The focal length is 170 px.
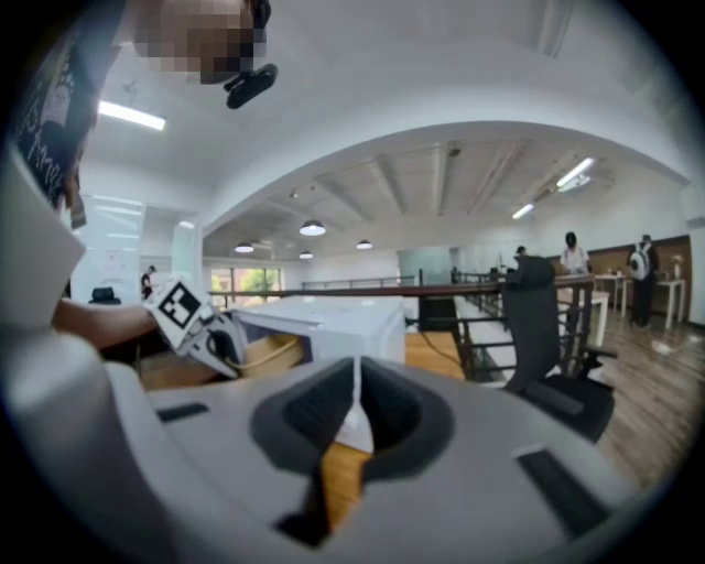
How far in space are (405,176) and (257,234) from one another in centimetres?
571.8

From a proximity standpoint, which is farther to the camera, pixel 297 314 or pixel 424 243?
pixel 424 243

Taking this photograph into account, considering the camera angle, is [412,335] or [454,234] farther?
[454,234]

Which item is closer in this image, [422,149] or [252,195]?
[252,195]

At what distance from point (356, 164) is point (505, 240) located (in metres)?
6.08

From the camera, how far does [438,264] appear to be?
21.730 feet

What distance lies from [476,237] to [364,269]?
4.71m

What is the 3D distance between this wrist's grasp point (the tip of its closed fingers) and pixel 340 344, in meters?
0.13

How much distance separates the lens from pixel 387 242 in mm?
6669

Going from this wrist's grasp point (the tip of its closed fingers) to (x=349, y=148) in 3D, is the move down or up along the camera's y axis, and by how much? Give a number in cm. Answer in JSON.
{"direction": "up", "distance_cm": 112.7}

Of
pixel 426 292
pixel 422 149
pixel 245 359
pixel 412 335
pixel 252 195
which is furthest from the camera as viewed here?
pixel 422 149

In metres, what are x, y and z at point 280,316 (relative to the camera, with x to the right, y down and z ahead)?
(-0.152, 0.078, 0.317)

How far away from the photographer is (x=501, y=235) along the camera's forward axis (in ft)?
16.69

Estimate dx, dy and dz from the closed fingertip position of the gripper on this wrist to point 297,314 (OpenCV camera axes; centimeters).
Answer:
(-11.2, 2.2, 22.4)

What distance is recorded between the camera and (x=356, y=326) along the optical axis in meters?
0.24

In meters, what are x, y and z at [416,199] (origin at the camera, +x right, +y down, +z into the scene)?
(2.127, -2.709, 5.230)

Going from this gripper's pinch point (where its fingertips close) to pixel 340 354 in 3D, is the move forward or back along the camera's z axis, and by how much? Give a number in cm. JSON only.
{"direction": "forward", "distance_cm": 11.9}

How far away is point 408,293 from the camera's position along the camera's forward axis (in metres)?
1.06

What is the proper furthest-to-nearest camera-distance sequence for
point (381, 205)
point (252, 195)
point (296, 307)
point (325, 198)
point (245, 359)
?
point (381, 205)
point (325, 198)
point (252, 195)
point (296, 307)
point (245, 359)

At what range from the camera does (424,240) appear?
20.353 ft

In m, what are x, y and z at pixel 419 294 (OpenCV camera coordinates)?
(0.415, 0.106, 1.037)

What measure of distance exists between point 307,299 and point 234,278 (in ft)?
23.14

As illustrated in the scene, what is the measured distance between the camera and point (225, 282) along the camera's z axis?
551.8 cm

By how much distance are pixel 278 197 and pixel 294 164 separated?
3.39 m

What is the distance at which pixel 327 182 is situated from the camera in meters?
3.99

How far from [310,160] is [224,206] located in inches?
68.62

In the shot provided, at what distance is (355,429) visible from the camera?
221mm
